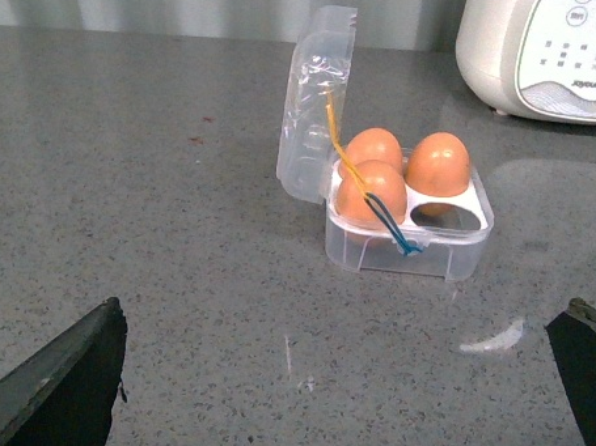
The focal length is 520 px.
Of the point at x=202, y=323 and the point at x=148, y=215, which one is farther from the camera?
The point at x=148, y=215

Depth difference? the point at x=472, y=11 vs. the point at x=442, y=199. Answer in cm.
21.4cm

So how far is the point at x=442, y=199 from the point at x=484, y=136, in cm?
20.5cm

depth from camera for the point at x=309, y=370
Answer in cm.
26.2cm

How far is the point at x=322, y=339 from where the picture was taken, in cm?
28.0cm

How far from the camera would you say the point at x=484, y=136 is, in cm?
51.0cm

